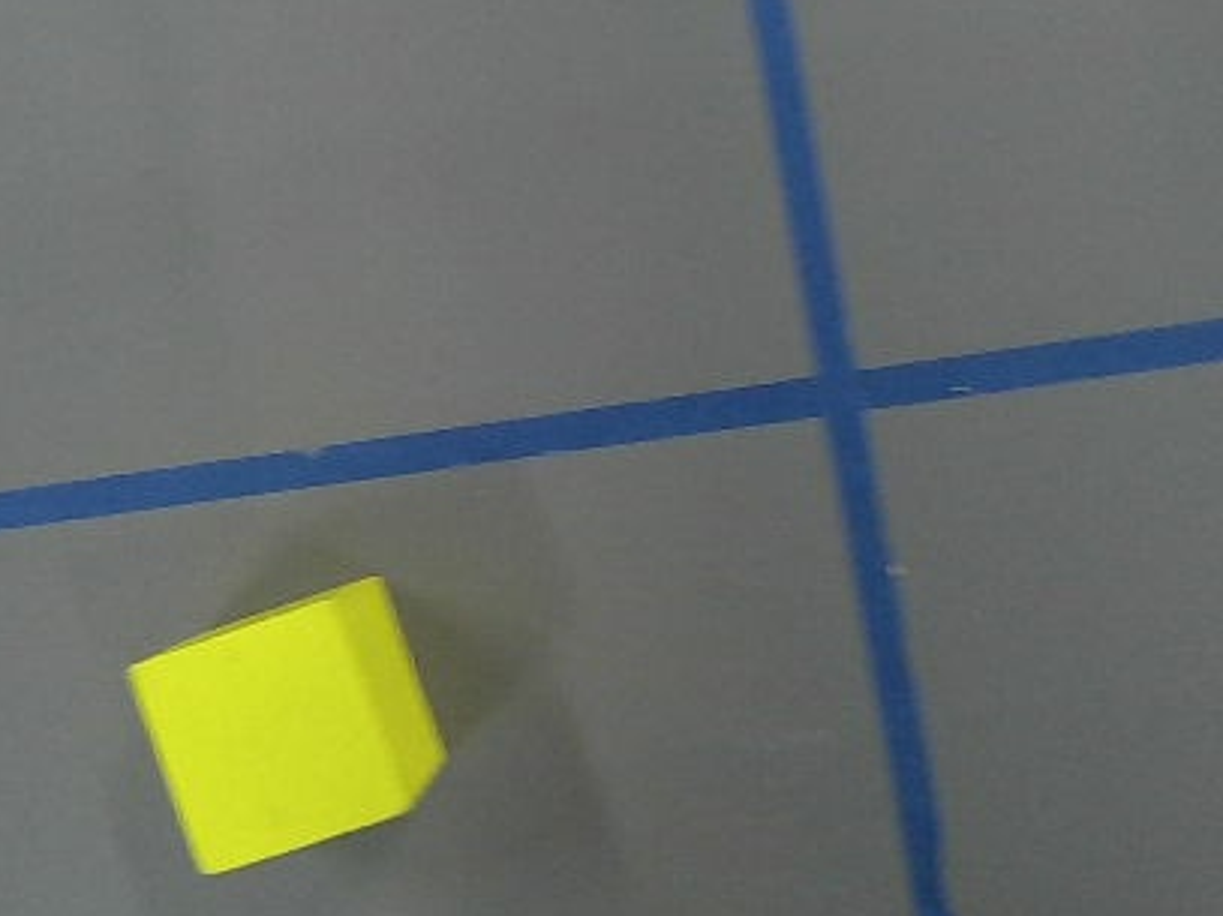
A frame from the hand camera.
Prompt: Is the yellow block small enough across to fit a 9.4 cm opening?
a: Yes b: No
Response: a

